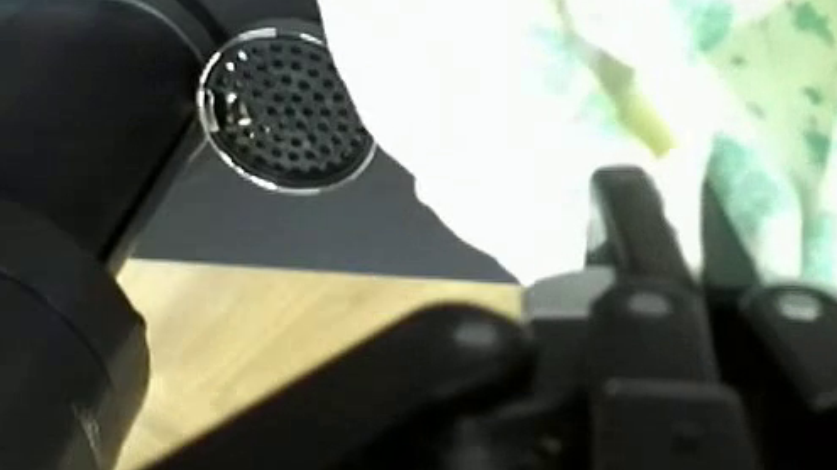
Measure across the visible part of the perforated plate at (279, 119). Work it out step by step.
Actual span ≈ 8.6 cm
Edges: (239, 37), (316, 191)
Span in pixels = √((316 - 239)² + (191 - 37)²) = 172 px
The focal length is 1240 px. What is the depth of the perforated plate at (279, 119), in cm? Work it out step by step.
Depth = focal length × actual span / span in pixels = 1240 × 8.6 / 172 = 62.0 cm
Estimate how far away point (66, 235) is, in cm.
43.1
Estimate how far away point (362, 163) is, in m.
0.605
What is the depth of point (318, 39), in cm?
57.9
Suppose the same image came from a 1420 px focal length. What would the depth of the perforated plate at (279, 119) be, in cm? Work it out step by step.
Depth = focal length × actual span / span in pixels = 1420 × 8.6 / 172 = 71.0 cm
